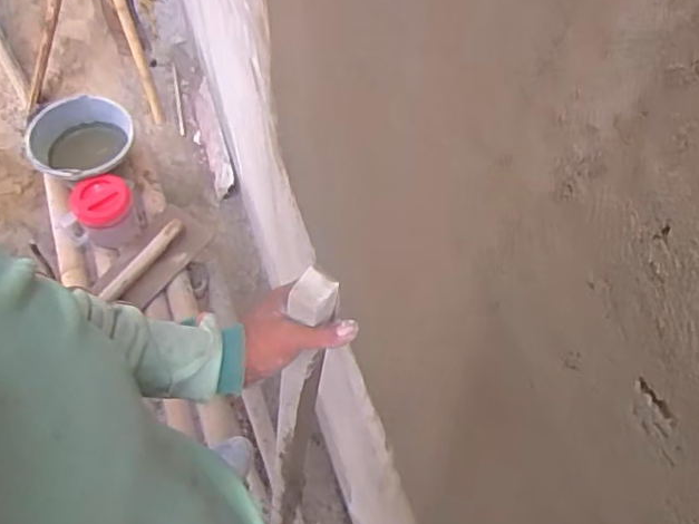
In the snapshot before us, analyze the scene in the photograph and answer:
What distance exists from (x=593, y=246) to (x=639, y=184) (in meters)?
0.077

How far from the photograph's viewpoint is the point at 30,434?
0.264m

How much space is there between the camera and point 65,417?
0.930 ft

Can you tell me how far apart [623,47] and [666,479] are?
0.920ft

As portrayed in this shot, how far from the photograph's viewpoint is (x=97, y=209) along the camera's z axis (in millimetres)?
1589

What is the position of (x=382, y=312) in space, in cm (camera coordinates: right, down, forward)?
(6.9, 10.5, 137.2)

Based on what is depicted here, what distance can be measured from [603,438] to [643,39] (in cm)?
30.2

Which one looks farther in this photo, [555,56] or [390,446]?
[390,446]

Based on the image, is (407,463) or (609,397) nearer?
(609,397)

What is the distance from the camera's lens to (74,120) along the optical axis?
5.567ft

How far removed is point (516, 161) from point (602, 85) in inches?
4.88

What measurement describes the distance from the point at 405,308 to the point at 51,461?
3.600ft

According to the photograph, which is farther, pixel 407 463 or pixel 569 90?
pixel 407 463

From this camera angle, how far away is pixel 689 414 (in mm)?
397

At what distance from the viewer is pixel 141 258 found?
163.3cm

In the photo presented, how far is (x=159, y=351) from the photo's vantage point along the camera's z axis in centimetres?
57.3

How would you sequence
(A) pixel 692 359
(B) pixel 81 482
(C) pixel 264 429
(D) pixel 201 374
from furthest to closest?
(C) pixel 264 429, (D) pixel 201 374, (A) pixel 692 359, (B) pixel 81 482

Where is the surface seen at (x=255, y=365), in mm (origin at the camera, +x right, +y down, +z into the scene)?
(-84, 93, 594)

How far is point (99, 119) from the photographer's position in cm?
170.1

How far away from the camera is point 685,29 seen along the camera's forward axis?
317mm

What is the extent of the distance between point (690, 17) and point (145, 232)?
5.122ft

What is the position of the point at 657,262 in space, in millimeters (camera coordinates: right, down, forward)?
(177, 0, 380)

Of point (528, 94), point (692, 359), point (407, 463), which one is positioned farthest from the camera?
point (407, 463)
